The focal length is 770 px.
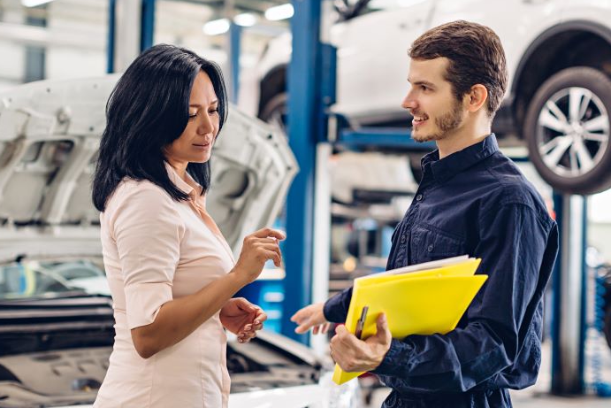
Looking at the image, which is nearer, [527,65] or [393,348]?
[393,348]

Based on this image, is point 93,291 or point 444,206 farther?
point 93,291

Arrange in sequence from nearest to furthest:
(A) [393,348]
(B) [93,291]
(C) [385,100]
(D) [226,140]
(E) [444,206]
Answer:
1. (A) [393,348]
2. (E) [444,206]
3. (D) [226,140]
4. (B) [93,291]
5. (C) [385,100]

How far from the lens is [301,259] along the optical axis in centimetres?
465

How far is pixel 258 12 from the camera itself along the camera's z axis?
15.7 metres

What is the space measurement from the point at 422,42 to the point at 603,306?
24.4 ft

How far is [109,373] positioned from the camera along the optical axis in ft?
4.83

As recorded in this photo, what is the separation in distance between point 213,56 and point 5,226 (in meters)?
12.5

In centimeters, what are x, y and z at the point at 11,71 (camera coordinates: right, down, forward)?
(-607, -273, 1587)

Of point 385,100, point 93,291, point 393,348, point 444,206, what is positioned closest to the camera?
point 393,348

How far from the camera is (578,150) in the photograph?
11.4 ft

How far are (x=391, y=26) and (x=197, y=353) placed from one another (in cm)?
357

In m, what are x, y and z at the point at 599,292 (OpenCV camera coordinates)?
(2.74, 0.82, 7.14)

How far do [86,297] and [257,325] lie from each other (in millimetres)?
1786

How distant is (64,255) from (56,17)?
13258mm

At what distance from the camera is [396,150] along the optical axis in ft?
17.5

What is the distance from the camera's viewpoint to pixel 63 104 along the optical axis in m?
2.57

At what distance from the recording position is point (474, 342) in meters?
1.30

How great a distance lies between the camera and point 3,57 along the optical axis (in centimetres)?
1574

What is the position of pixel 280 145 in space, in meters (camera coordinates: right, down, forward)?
(-0.10, -0.23, 3.01)

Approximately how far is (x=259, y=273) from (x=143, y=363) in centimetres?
27

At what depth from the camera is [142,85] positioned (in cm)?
146

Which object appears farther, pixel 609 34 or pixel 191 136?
pixel 609 34
